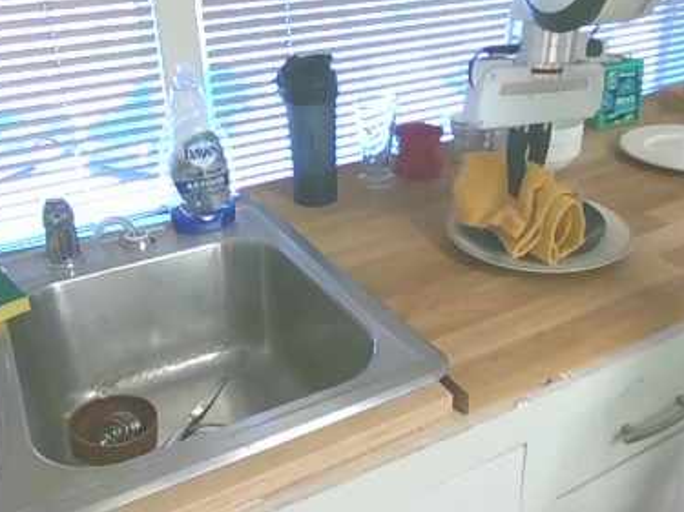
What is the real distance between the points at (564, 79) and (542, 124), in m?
0.062
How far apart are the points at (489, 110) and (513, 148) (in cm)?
8.9
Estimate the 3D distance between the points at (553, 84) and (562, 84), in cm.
1.5
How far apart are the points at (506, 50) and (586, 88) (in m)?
0.136
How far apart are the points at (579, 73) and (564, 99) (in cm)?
3.6
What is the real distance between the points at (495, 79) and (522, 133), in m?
0.093
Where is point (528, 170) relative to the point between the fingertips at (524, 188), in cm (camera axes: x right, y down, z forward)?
-0.1, -2.3, -2.2
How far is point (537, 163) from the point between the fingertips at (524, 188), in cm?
3.9
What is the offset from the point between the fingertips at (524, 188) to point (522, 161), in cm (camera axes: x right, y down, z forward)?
-1.0, -3.4, -3.2
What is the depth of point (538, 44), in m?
0.845
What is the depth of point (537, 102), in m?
0.892
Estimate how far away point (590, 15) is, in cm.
71.6
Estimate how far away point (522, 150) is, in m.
0.917
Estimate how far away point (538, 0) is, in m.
0.727
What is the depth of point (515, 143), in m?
0.922
